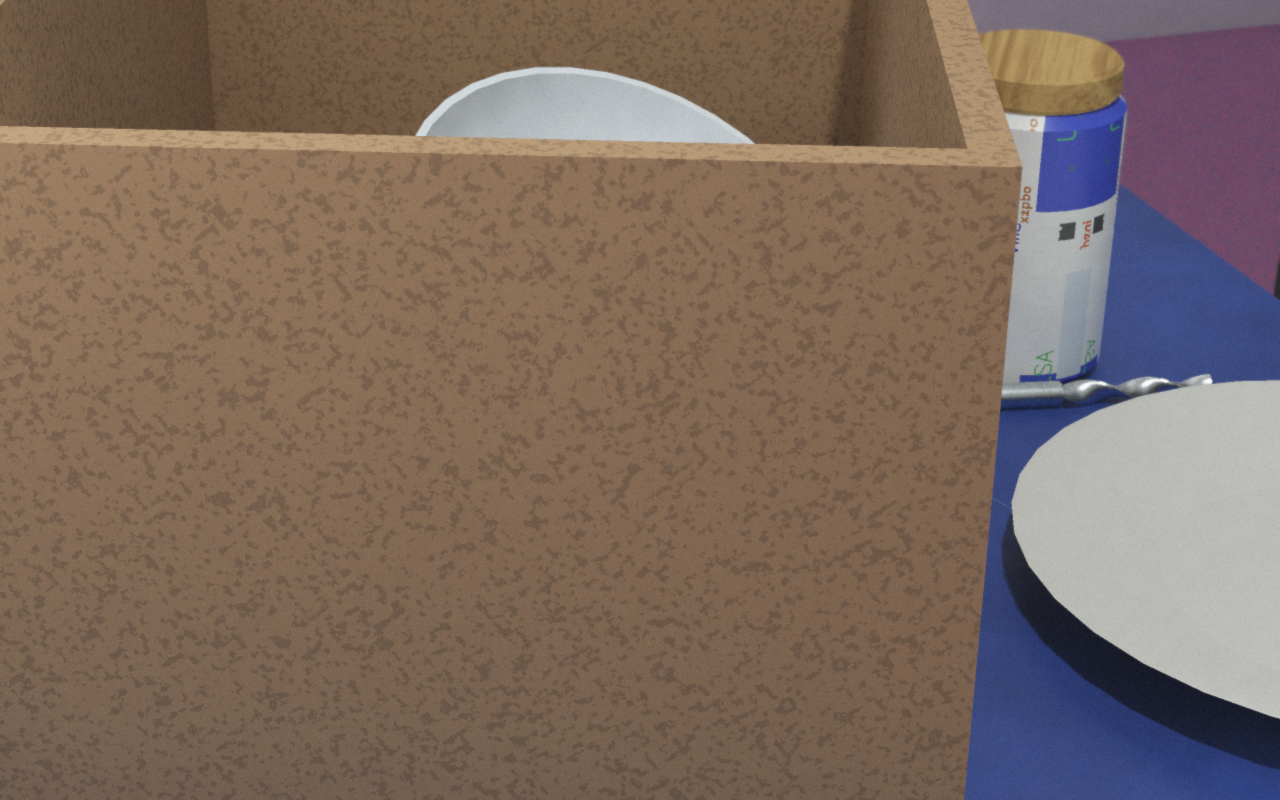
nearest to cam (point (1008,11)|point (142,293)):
Point (142,293).
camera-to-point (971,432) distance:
59.4 centimetres.
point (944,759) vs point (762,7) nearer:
Point (944,759).
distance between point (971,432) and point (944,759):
10.3 centimetres.
